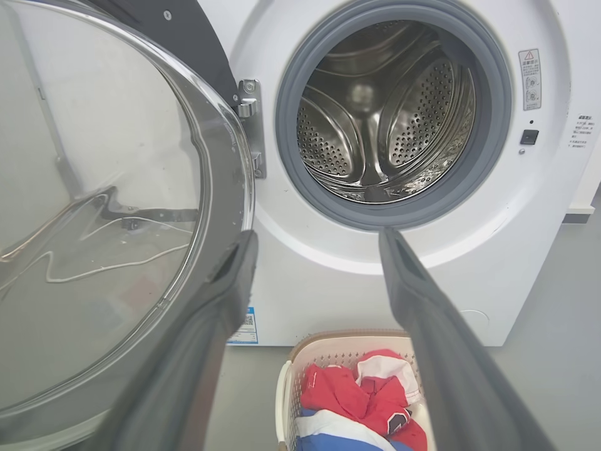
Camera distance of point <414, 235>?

51.9 cm

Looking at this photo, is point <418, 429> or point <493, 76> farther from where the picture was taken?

point <418, 429>

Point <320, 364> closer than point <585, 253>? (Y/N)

Y

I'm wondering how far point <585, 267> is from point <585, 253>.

8.7 cm

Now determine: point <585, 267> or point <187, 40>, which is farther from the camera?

point <585, 267>

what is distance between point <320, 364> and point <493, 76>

53.5 cm

